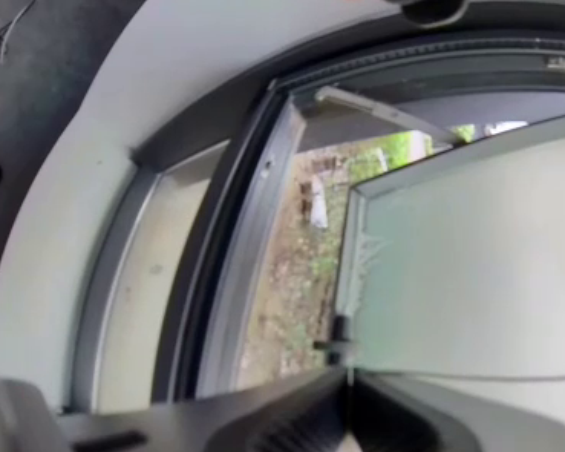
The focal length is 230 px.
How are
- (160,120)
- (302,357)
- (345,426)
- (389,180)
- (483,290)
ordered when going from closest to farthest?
1. (345,426)
2. (483,290)
3. (389,180)
4. (160,120)
5. (302,357)

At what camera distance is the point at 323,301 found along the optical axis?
1652 millimetres

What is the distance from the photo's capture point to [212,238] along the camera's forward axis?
0.955ft

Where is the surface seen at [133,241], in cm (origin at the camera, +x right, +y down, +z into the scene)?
(-52.4, 4.1, 79.2)

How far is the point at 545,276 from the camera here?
18.7 centimetres

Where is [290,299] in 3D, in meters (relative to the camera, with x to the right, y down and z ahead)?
(0.043, 0.536, 1.651)

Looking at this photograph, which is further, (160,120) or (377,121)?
(160,120)

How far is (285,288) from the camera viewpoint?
165.4 centimetres

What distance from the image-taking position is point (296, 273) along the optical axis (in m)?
1.700

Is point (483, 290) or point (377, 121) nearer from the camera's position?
point (483, 290)

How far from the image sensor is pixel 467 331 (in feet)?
0.844

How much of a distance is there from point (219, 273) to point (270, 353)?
57.21 inches

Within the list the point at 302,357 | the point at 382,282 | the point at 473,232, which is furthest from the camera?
the point at 302,357

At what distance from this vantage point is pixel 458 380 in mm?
234

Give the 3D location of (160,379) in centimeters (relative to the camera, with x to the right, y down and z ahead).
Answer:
(-16.3, 17.9, 24.8)

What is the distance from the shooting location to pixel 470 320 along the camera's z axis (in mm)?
260

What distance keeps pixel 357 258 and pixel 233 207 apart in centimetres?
32.8

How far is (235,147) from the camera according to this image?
37.5 cm

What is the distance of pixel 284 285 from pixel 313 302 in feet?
0.828

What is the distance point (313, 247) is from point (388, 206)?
1.278 metres

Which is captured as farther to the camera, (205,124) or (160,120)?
(160,120)

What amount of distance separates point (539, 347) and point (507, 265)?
0.450 feet

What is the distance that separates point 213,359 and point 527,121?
2.174 feet
